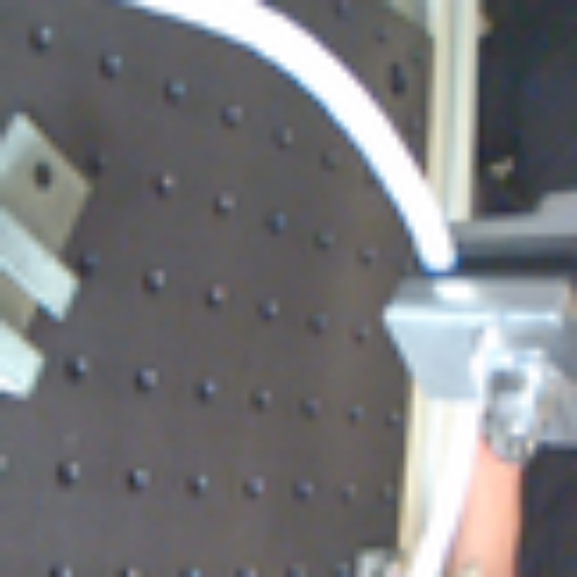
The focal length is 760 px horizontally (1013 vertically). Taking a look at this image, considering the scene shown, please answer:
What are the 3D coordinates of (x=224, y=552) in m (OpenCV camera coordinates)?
(-0.022, 0.070, 0.261)

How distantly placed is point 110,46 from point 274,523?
0.141 m

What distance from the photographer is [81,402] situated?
0.226 m

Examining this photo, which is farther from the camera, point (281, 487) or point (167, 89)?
point (281, 487)

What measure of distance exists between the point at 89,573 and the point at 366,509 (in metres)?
0.126

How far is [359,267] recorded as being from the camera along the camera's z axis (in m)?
0.307

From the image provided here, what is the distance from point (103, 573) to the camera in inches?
9.03

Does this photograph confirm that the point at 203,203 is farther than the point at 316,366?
No

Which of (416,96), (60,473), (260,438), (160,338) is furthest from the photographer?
(416,96)

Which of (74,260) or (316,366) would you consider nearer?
(74,260)

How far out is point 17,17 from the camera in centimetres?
21.4

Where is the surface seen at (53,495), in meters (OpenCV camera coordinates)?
(-0.071, 0.047, 0.219)

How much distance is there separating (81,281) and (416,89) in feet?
0.580

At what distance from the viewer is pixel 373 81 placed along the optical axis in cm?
31.7

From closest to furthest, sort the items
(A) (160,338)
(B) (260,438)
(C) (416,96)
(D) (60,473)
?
1. (D) (60,473)
2. (A) (160,338)
3. (B) (260,438)
4. (C) (416,96)

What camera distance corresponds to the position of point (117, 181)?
23.6cm

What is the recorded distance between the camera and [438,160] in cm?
34.6

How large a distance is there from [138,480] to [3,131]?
0.308 feet

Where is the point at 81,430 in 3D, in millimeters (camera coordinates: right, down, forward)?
(-64, 33, 226)

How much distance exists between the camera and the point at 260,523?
0.890 feet

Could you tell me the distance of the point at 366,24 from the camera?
0.315 metres

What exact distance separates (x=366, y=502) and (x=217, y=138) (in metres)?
0.129

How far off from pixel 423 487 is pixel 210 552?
11.8 centimetres
